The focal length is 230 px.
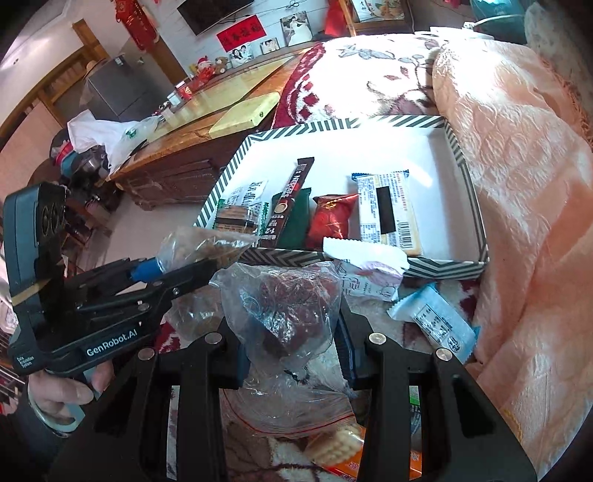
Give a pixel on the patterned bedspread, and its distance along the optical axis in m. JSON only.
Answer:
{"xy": [460, 296], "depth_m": 0.167}

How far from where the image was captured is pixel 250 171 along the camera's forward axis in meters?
0.358

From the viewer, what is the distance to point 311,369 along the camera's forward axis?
17.1cm

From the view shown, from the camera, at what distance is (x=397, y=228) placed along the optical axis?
190 millimetres

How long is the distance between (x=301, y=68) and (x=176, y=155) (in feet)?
1.860

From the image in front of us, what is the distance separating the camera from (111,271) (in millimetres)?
143

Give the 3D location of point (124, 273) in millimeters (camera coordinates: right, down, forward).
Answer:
(-142, 26, 151)

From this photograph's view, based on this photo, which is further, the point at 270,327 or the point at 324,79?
the point at 324,79

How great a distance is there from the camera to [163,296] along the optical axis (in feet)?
0.376

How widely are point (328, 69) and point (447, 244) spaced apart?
0.371 m

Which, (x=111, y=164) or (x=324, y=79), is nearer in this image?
(x=324, y=79)

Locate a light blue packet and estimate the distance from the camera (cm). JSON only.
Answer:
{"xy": [436, 322], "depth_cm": 14.4}

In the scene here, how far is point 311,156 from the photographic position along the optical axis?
0.321m

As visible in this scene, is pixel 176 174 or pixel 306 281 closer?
pixel 306 281

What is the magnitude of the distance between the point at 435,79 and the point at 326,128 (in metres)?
0.195

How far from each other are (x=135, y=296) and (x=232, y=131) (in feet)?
1.704

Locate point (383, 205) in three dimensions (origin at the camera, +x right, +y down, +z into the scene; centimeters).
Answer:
(8.7, -3.6, 20.8)

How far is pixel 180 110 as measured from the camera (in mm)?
1087

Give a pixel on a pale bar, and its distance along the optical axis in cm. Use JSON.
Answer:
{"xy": [390, 211], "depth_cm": 20.1}

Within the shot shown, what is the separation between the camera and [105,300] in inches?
3.75
